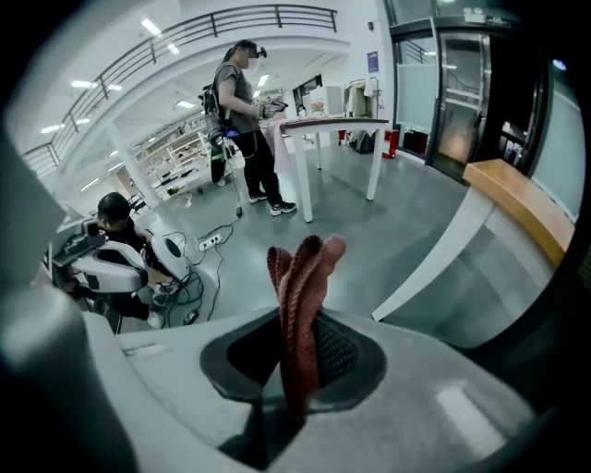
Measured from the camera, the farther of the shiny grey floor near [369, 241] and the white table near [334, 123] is the shiny grey floor.
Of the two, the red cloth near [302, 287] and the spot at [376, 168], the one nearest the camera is the red cloth near [302, 287].
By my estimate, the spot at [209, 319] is 72.2 centimetres from the camera.
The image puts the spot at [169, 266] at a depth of 77.7 centimetres.
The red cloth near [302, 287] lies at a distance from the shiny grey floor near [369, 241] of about 100.6 centimetres.
